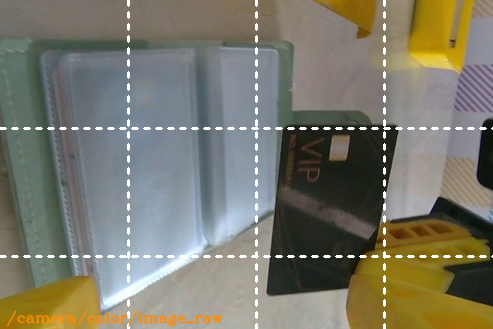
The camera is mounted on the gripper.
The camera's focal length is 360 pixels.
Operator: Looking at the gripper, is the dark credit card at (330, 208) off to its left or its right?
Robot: Right.
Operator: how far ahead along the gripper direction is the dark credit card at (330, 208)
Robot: Roughly 2.7 inches.
